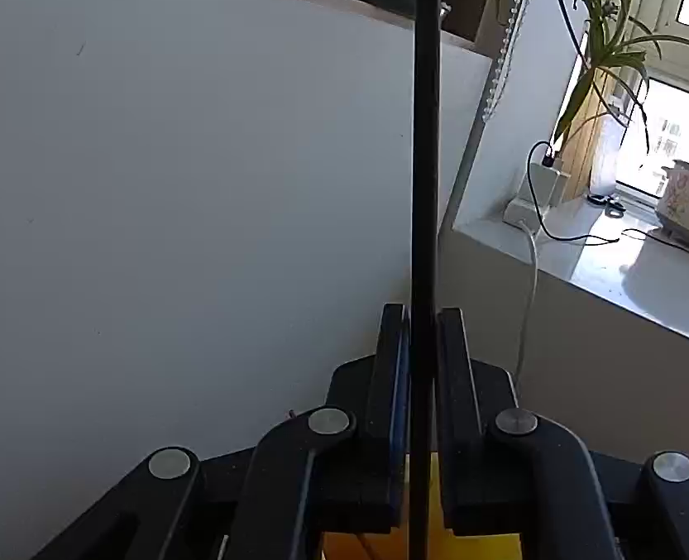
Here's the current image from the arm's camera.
[request] Which object, the spot at x=527, y=323 or the spot at x=30, y=414, has more distance to the camera?
[reply] spot at x=527, y=323
[request] Which object, the spot at x=91, y=284 or the spot at x=397, y=418, has more distance to the camera?
[reply] spot at x=91, y=284
[request] Which object, the spot at x=396, y=112 or the spot at x=155, y=266, has more distance to the camera?
[reply] spot at x=396, y=112
[request] Give the depth of the spot at x=178, y=118 relative to the camera. Give it in centimetres.
[reply] 25.5
[request] How long would a straight line from the spot at x=397, y=418 to the spot at x=396, y=112 be in centimetres?
[reply] 36.1
[request] Give an estimate of the distance between the spot at x=178, y=118 and the spot at x=155, y=266. Give it in centimetres.
[reply] 9.0
